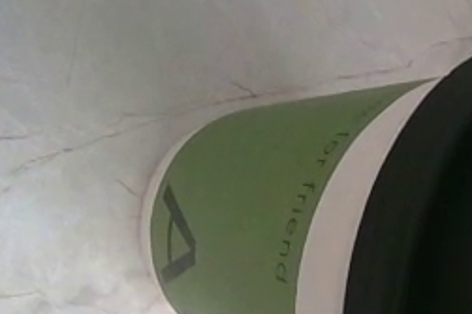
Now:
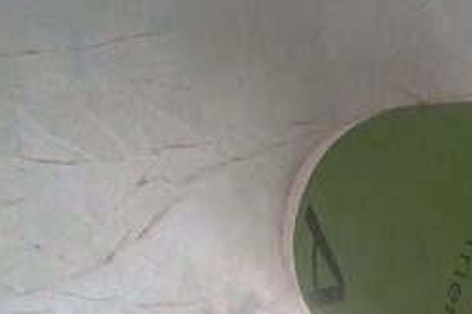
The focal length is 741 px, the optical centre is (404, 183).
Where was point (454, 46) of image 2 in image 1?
[283, 42]
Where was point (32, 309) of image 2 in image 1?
out of view
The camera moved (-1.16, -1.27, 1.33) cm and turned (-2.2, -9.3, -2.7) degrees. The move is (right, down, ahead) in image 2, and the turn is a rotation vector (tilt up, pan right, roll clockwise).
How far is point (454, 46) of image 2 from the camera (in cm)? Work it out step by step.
Same point in image 1: (283, 42)
Lens distortion: small
Corrected for the turn = (283, 42) rotated by (2.2, 9.3, 2.7) degrees = (411, 11)
Parallax in x = 411 - 454 = -43 px
Pixels from centre = 411 - 404 = 7 px
Depth = (focal length × move right - pixels from centre × move ahead) / parallax = (741 × (-1.16) - 7 × 1.33) / (-43) = (-859.56 - 9.31) / (-43) = -868.87 / (-43) = 20.2 cm
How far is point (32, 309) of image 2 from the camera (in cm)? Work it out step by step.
Same point in image 1: out of view, so can't triangulate
Estimated depth ≈ 15.9 cm
